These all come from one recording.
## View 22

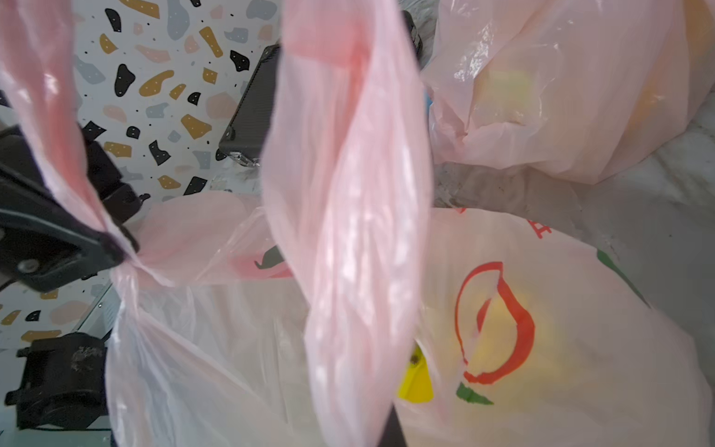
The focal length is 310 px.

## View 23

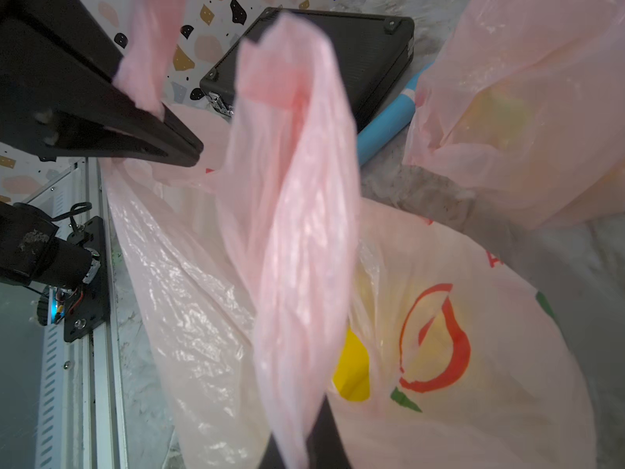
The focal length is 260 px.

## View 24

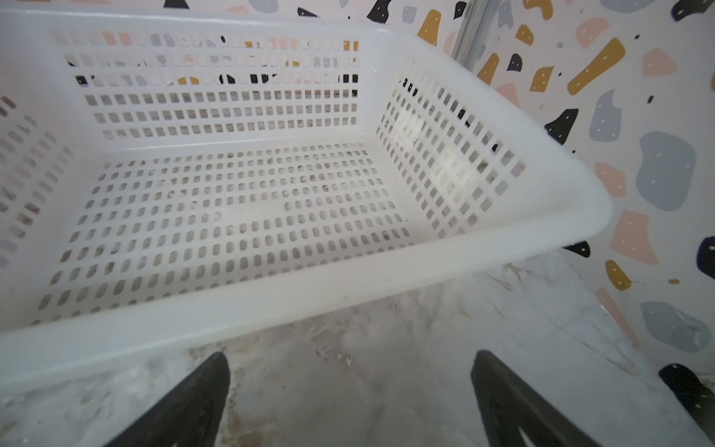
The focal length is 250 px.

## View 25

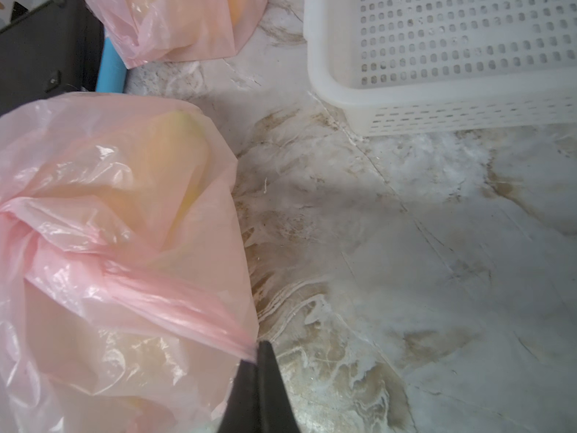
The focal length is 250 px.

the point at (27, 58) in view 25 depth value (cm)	33
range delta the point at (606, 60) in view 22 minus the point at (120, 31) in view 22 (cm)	-34
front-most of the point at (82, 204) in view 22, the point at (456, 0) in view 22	point at (82, 204) in view 22
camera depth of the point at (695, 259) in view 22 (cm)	22
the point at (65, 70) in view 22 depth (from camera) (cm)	11
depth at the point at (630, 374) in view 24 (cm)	17
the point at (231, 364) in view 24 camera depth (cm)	15
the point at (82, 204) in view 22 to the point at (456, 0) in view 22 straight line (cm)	27
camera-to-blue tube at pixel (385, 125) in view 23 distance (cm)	33
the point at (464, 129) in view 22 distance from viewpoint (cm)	27
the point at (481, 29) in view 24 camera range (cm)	37
